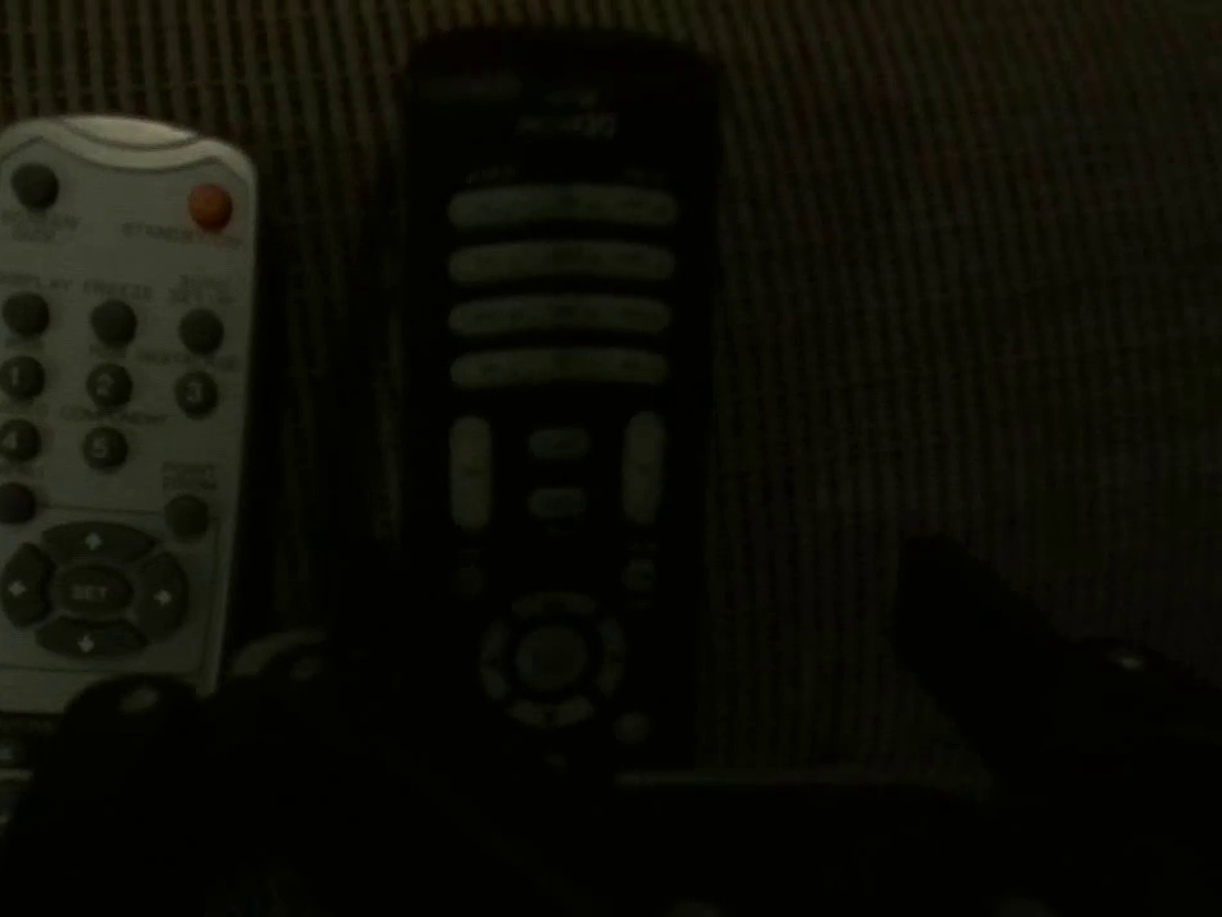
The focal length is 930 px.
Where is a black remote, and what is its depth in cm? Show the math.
Pixel: (560, 394)
Edge pixels: (406, 403), (710, 403)
Size in pixels = 710 - 406 = 304 px
Physical size ≈ 4.3 cm
Depth = focal length · physical size / size in pixels = 930 · 4.3 / 304 = 13.2 cm
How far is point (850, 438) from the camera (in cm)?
20.4
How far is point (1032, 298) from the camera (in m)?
0.21
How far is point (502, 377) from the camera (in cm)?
13.1
